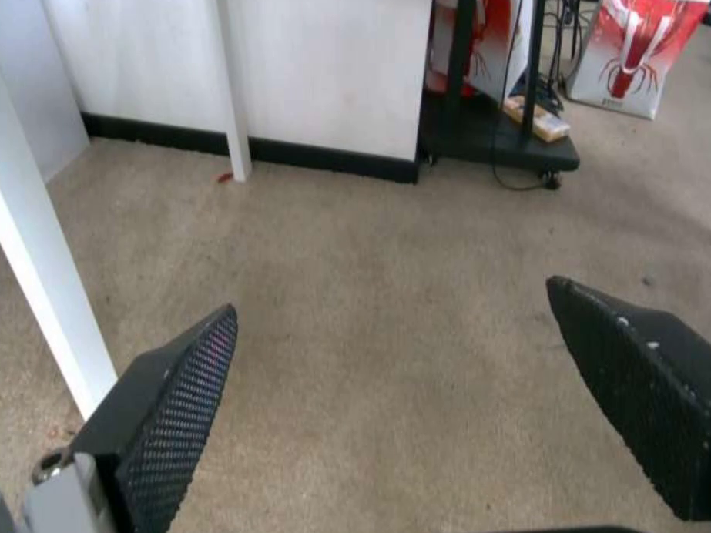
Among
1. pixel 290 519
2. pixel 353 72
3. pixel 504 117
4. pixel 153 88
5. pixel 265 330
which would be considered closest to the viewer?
pixel 290 519

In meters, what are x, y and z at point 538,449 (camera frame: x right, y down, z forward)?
(0.262, 0.197, 0.528)

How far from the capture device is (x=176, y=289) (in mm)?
685

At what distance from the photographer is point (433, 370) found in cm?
60.4

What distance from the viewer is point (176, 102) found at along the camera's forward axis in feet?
3.07

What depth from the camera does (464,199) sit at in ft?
2.99

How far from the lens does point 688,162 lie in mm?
1104

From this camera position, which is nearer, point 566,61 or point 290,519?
point 290,519

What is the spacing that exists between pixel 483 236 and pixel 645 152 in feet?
2.34

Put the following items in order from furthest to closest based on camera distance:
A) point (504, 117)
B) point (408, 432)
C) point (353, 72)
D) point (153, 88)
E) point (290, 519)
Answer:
point (504, 117) → point (153, 88) → point (353, 72) → point (408, 432) → point (290, 519)

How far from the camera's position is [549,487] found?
0.49 m

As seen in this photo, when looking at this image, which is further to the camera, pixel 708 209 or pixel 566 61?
pixel 566 61

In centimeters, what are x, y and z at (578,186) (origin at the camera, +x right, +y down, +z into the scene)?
(59.5, -16.0, 98.4)

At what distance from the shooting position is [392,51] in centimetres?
80.1

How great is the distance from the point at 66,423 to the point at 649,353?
66.2 centimetres

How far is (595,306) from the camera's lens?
91 millimetres

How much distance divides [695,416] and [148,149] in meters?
1.12

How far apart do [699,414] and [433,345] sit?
58.1cm

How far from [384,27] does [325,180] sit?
0.29m

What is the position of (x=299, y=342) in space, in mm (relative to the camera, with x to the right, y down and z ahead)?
(-92, 96, 623)

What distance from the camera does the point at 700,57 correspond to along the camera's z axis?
1.79m

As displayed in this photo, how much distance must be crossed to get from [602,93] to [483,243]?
85.5 cm

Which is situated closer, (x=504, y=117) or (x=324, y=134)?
(x=324, y=134)
